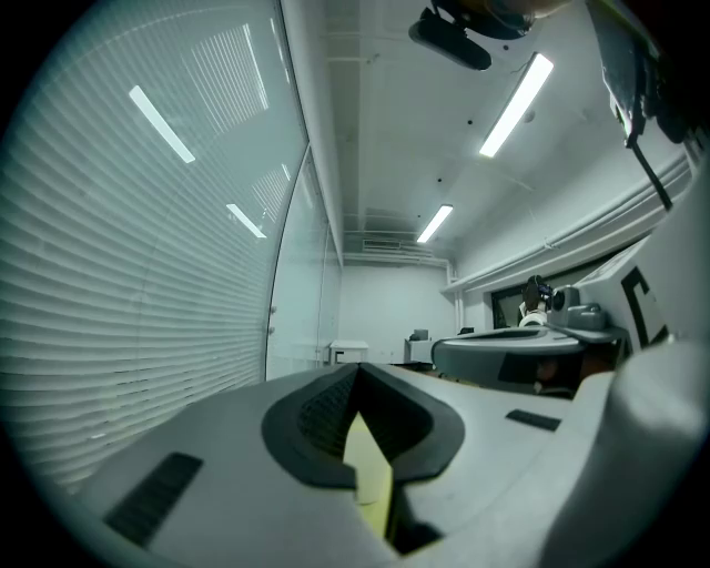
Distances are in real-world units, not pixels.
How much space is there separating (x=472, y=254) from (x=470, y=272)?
1.256 ft

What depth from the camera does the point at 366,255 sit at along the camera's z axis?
3.496 m

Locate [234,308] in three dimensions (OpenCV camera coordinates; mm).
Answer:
(-394, 84, 471)

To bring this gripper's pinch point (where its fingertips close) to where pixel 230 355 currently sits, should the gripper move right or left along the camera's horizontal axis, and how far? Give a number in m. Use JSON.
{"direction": "left", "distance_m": 0.411}

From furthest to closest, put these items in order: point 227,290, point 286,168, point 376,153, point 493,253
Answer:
point 493,253
point 376,153
point 286,168
point 227,290

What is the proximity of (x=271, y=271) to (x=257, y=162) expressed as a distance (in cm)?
44.7

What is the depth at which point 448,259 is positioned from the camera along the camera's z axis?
147.59 inches

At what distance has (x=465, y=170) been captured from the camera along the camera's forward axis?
72.98 inches

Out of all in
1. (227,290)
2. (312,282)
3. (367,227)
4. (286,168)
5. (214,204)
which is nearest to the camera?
(214,204)

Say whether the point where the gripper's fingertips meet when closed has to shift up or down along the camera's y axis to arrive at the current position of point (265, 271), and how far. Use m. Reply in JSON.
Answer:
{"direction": "up", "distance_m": 0.104}

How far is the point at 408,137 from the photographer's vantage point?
4.963 ft

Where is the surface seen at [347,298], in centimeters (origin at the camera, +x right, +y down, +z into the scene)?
(-18.4, 35.6, 370.9)

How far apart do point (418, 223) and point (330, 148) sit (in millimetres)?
2417

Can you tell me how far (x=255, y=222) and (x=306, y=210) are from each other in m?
0.618

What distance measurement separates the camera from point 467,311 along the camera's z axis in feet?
10.889

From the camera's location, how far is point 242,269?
1.654ft

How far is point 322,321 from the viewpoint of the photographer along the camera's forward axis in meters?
1.831

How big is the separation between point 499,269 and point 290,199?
290.3cm

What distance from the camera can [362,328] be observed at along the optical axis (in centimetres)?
363.2

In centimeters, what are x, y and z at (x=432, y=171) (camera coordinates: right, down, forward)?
(106.7, -157.1, 197.7)

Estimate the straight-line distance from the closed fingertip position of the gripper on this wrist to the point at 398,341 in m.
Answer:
3.868

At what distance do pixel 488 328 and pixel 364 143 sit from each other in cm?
378.5

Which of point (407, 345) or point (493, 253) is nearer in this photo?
point (493, 253)

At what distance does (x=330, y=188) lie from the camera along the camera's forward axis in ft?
5.508

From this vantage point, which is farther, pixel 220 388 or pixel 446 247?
pixel 446 247

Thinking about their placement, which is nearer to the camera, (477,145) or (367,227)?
(477,145)

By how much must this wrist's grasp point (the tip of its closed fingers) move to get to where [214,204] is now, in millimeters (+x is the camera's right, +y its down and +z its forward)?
(-382, -262, 232)
